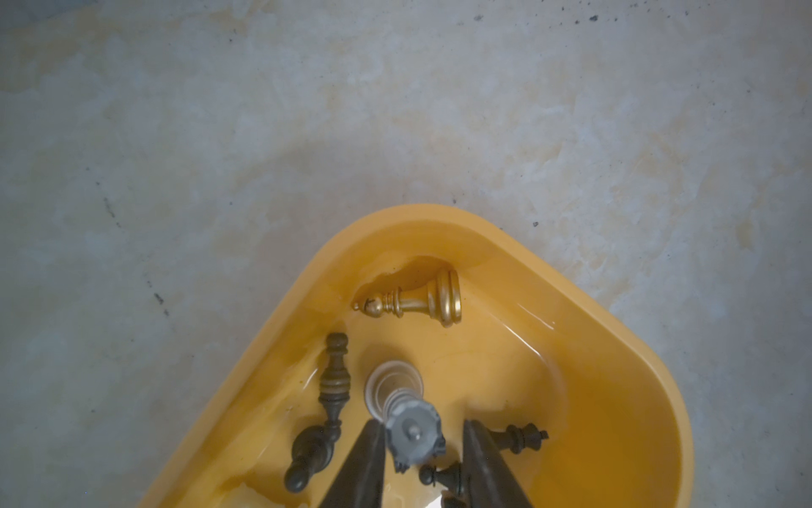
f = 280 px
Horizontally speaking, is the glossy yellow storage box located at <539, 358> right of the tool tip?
Yes
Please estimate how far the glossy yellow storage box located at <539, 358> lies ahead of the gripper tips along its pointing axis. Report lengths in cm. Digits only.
6.1
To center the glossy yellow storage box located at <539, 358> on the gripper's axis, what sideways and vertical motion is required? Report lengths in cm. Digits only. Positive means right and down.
7.3, 3.2
